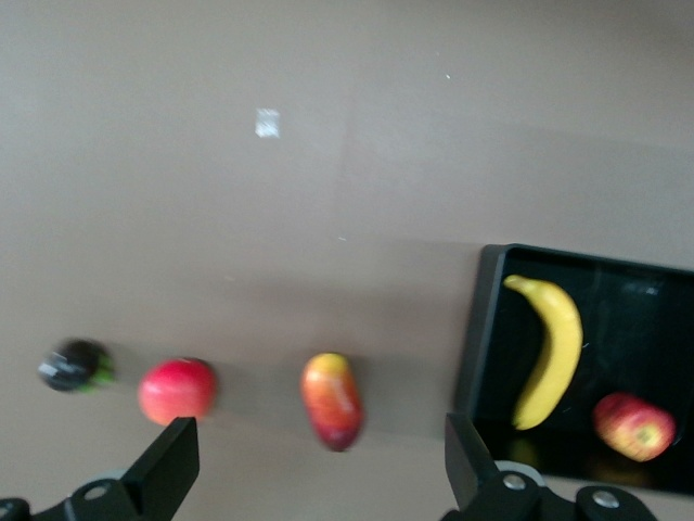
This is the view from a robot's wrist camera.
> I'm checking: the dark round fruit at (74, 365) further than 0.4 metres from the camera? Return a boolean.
true
